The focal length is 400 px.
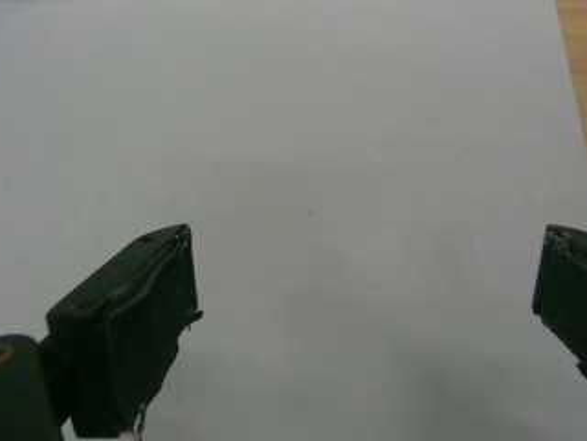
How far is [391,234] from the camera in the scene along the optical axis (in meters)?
0.153

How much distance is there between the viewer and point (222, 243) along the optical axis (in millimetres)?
155

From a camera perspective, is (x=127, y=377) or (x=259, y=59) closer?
(x=127, y=377)

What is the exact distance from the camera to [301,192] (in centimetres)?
16.6

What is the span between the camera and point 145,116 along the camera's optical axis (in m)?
0.195

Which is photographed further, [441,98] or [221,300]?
[441,98]

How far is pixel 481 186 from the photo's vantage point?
0.164 meters

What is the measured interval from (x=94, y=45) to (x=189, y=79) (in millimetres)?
66

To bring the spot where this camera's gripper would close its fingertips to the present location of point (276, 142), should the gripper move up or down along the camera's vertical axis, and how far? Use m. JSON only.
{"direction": "up", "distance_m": 0.042}

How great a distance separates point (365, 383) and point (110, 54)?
21.0cm

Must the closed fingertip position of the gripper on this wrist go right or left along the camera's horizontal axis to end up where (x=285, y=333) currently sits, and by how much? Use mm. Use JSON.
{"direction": "left", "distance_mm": 22}

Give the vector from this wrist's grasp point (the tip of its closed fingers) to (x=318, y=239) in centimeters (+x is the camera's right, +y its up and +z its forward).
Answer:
(-0.9, -0.1, 4.2)

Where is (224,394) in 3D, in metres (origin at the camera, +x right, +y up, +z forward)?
(-0.021, -0.054, 0.126)

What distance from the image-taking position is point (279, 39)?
8.85 inches

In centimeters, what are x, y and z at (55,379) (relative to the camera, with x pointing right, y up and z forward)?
(-3.5, -2.4, 6.2)

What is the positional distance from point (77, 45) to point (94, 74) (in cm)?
3.1

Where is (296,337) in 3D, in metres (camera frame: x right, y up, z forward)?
(0.001, -0.039, 0.134)

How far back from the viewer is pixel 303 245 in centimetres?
15.2

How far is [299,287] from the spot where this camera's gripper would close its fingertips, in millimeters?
40

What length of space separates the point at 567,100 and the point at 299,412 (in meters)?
0.196

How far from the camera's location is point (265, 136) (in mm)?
184

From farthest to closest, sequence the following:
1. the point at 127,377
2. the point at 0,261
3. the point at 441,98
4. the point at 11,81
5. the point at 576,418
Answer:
the point at 11,81 → the point at 441,98 → the point at 0,261 → the point at 576,418 → the point at 127,377

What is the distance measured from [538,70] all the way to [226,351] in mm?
211

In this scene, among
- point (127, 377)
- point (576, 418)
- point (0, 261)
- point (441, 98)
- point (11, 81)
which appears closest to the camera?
point (127, 377)

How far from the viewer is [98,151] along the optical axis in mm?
184

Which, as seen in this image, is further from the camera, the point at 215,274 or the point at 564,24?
the point at 564,24

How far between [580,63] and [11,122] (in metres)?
0.319
